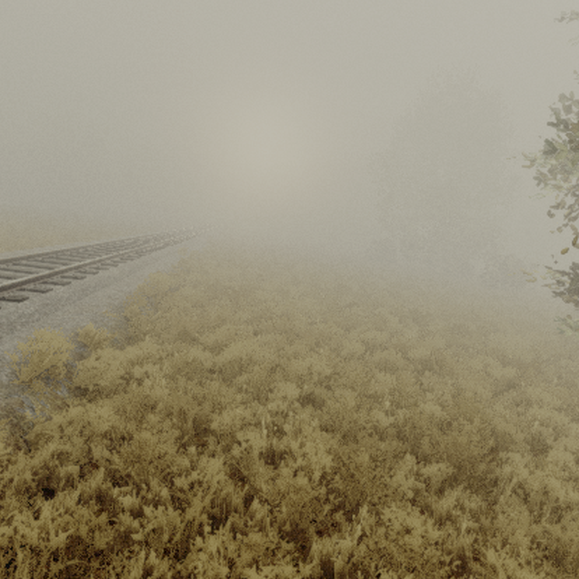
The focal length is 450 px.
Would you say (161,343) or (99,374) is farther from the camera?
(161,343)

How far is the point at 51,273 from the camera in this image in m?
11.4

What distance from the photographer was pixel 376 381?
8.30m

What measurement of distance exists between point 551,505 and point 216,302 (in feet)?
34.5

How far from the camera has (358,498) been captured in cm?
451

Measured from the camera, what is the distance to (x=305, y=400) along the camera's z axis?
24.3 ft

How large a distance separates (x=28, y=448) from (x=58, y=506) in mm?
1499

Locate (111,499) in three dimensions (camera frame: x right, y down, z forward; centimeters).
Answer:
(-168, 202, 436)

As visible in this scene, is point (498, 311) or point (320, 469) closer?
point (320, 469)

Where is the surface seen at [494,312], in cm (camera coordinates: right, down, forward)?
(895, 104, 1862)

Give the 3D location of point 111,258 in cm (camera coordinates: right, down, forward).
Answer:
(-613, -104, 1643)

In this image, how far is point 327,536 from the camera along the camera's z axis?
4.19 meters

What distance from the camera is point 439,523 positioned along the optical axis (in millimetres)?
4375

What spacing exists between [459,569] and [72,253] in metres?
16.0

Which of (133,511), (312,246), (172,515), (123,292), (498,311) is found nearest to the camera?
(172,515)

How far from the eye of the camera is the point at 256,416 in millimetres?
6268

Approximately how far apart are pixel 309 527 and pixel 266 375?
12.2 feet

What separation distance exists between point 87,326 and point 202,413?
3301 mm

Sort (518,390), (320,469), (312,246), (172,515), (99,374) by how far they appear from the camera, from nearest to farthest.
(172,515), (320,469), (99,374), (518,390), (312,246)

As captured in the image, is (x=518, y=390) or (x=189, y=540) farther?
(x=518, y=390)

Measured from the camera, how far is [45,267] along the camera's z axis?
1309cm
